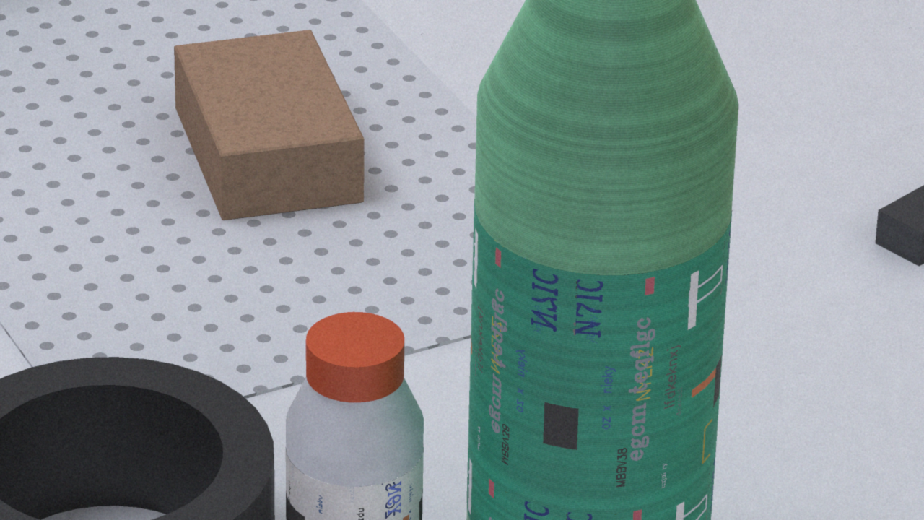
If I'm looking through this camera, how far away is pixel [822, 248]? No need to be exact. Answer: About 1.4 meters
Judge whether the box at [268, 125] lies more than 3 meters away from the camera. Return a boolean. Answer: False
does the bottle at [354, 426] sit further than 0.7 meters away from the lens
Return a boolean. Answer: True
